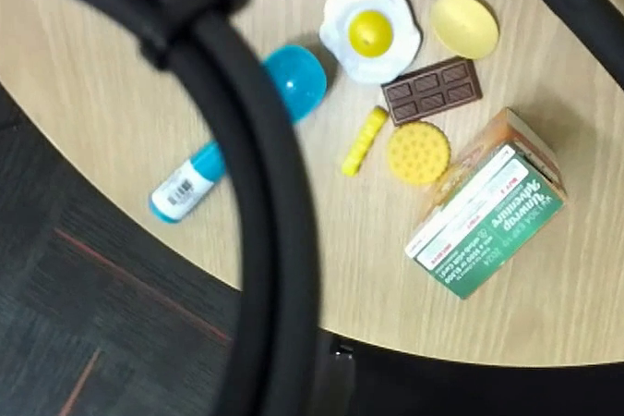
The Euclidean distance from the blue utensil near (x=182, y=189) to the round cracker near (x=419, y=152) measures 18.0 centimeters.
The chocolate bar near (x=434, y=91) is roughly 3.3 centimeters across.
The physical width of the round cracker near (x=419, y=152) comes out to 4.7 centimeters.
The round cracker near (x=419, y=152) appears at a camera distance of 50.4 centimeters.
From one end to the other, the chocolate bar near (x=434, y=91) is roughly 6.6 centimeters.
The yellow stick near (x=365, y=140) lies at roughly 50.0 centimeters from the camera.
